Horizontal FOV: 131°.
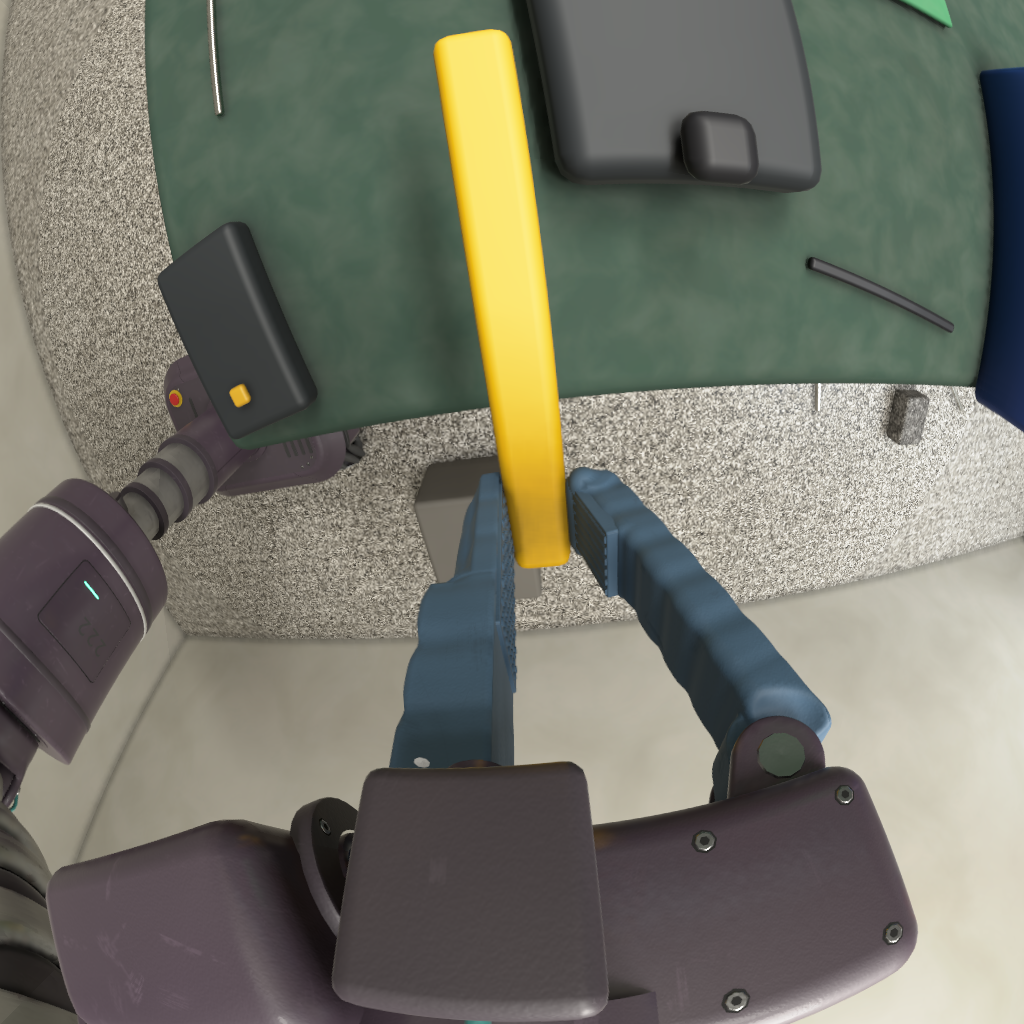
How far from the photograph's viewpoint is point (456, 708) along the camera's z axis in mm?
94

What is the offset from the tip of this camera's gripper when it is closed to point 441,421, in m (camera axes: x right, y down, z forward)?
(-0.186, -0.238, 0.966)

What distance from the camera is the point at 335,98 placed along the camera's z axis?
0.22m

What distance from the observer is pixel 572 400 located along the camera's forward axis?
1.13 metres

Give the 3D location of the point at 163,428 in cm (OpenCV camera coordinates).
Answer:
(-116.3, -27.9, 116.8)

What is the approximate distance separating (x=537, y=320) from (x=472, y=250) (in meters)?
0.03

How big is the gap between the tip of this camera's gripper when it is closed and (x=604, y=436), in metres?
1.03

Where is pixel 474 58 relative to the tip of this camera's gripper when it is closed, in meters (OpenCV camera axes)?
(-0.011, -0.140, -0.114)

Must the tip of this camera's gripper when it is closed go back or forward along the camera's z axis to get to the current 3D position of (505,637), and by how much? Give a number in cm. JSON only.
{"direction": "back", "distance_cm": 7.7}

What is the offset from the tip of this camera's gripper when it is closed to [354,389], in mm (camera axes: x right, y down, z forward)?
(-137, -104, 163)

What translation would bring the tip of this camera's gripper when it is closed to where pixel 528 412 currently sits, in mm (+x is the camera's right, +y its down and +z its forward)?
(7, -33, -43)

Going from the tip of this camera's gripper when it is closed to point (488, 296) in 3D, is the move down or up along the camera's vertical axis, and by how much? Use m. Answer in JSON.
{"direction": "up", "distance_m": 0.068}

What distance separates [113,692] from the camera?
4.087 ft

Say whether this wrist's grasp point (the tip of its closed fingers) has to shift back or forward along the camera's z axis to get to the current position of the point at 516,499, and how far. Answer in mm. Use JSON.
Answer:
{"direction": "back", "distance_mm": 22}

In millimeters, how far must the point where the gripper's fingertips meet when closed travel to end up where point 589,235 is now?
233

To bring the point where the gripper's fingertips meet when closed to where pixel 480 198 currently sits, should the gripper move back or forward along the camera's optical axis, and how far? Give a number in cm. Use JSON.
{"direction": "back", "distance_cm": 8.5}

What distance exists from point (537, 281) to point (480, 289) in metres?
0.02

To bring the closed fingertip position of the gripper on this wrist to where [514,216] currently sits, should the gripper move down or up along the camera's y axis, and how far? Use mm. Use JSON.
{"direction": "up", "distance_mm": 91}

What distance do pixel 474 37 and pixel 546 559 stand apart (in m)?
0.21

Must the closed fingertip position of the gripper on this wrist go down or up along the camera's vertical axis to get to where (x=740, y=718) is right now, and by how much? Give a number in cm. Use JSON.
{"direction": "down", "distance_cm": 5.1}
